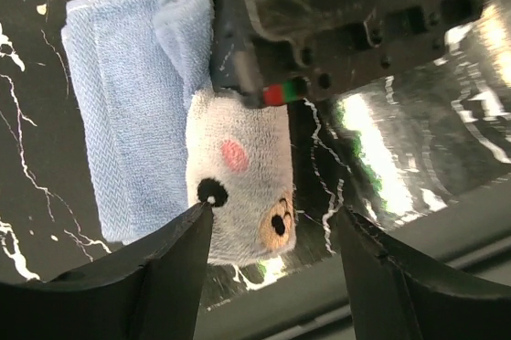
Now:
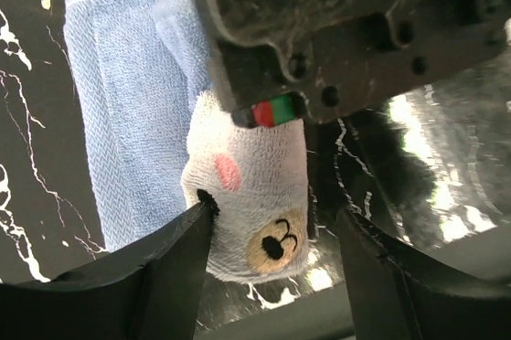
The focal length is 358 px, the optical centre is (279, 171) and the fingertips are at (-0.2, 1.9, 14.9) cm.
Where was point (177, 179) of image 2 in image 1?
[171, 170]
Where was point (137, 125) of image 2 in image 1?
[134, 121]
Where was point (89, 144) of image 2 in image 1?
[88, 139]
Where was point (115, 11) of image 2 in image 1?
[115, 18]
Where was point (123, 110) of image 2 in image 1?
[121, 107]
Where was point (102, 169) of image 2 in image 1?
[101, 161]
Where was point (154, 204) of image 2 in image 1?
[148, 194]
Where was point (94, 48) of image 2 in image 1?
[95, 51]
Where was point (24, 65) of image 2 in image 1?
[17, 66]
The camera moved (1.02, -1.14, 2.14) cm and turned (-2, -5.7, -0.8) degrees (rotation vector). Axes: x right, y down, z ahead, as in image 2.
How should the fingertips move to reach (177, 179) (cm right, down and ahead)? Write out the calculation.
In image 1: (171, 170)
Lens distortion: small
Without the rotation = (171, 170) rotated by (2, 5.7, 0.8) degrees = (209, 156)
Disparity in x = 209 - 177 = 32 px
Pixels from centre = 209 - 279 = -70 px
Depth = (focal length * move right - pixels from centre * move ahead) / disparity = (358 * 1.02 - (-70) * 2.14) / 32 = (365.16 - (-149.8)) / 32 = 514.96 / 32 = 16.1 cm
Right of the camera = (x - centre x) * depth / focal length = (177 - 279) * 16.1 / 358 = -4.6 cm
Down from the camera = (y - centre y) * depth / focal length = (179 - 171) * 16.1 / 358 = 0.4 cm
Offset = (right, down, depth) - fingertips = (-4.6, 0.4, 16.1) - (-0.2, 1.9, 14.9) = (-4.4, -1.5, 1.2) cm
Would closing now pinch that exact spot? no
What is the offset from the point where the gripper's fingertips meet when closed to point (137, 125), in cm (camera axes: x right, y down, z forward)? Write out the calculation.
In image 1: (134, 121)
Lens distortion: small
Without the rotation = (134, 121) rotated by (2, 5.7, 0.8) degrees = (174, 108)
Disparity in x = 174 - 137 = 37 px
Pixels from centre = 174 - 279 = -105 px
Depth = (focal length * move right - pixels from centre * move ahead) / disparity = (358 * 1.02 - (-105) * 2.14) / 37 = (365.16 - (-224.7)) / 37 = 589.86 / 37 = 15.9 cm
Right of the camera = (x - centre x) * depth / focal length = (137 - 279) * 15.9 / 358 = -6.3 cm
Down from the camera = (y - centre y) * depth / focal length = (125 - 171) * 15.9 / 358 = -2.0 cm
Offset = (right, down, depth) - fingertips = (-6.3, -2.0, 15.9) - (-0.2, 1.9, 14.9) = (-6.1, -3.9, 1.0) cm
Would closing now pinch that exact spot? no
